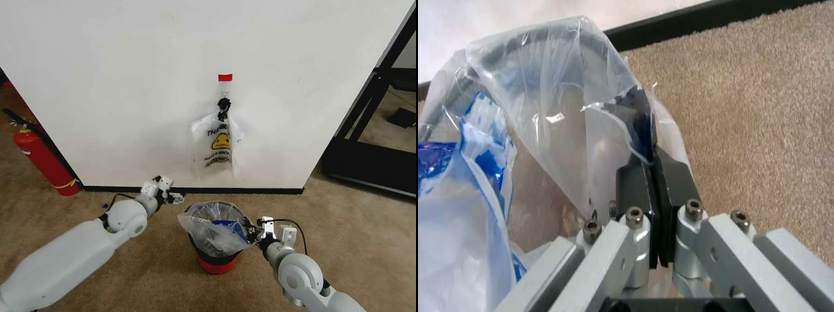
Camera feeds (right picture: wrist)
**From where this photo was taken, how far away is point (781, 32) (millimeters)?**
approximately 399 mm

**What's the z-distance of point (747, 181) from the camera (millimeters)?**
approximately 343 mm

**Work out how far point (640, 128) is from the camera's viewpoint. (Unit: millimeters)**
approximately 126 mm

**Tell me whether point (485, 27) is closer to the camera than point (777, 86). True or false?**
false

**What distance separates point (719, 18) from the camera (millimeters)?**
approximately 431 mm

